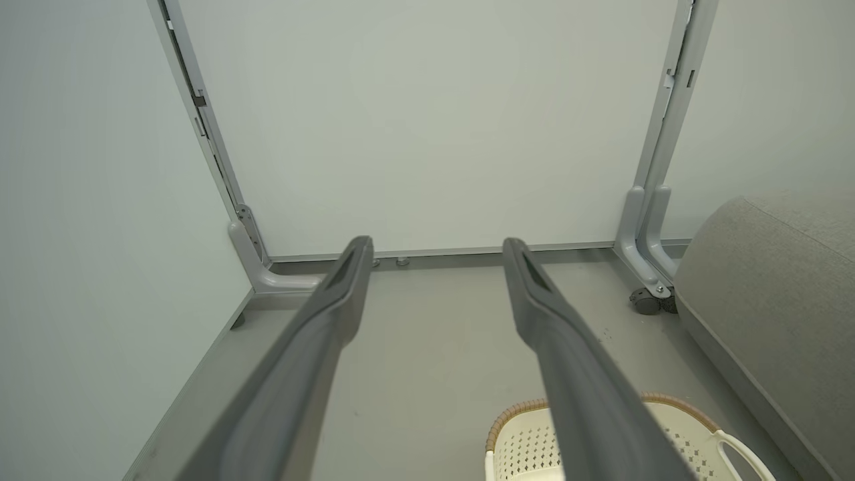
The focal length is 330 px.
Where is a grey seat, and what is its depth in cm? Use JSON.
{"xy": [764, 282], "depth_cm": 45.7}
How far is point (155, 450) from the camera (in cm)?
54.2
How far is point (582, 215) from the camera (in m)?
0.832
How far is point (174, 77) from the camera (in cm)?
54.5
